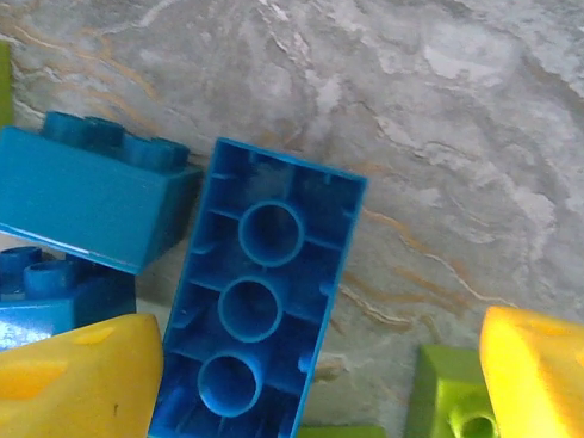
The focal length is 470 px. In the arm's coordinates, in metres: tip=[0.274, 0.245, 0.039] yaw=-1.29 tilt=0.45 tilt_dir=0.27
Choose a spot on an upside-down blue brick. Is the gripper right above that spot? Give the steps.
Upside-down blue brick: pixel (261, 300)
Going straight down, the gripper lands at: (321, 324)
Gap right in the picture ≈ -0.014 m
Gap up in the picture ≈ 0.003 m
Picture right, in the arm's axes = (cos(yaw), sin(yaw)) = (cos(-1.29), sin(-1.29)) = (0.277, -0.961)
Picture up, in the arm's axes = (-sin(yaw), cos(yaw)) = (0.961, 0.277)
Move = gap right × picture right + gap up × picture up = -0.014 × (0.277, -0.961) + 0.003 × (0.961, 0.277) = (-0.001, 0.014) m
Target = tip + move = (0.274, 0.245) + (-0.001, 0.014) = (0.273, 0.259) m
Length of the move = √((-0.001)² + 0.014²) = 0.014 m
Lined up (within 0.02 m)? 0.014 < 0.02, so yes
